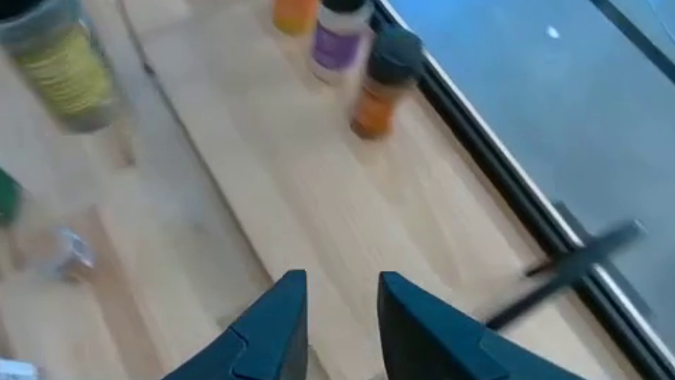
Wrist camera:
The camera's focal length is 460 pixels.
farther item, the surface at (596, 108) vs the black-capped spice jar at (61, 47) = the surface at (596, 108)
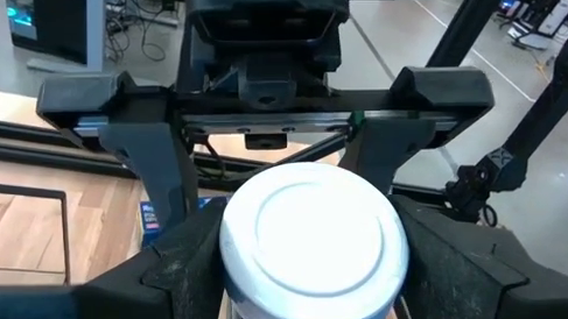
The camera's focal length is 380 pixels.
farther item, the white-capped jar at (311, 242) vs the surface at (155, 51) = the surface at (155, 51)
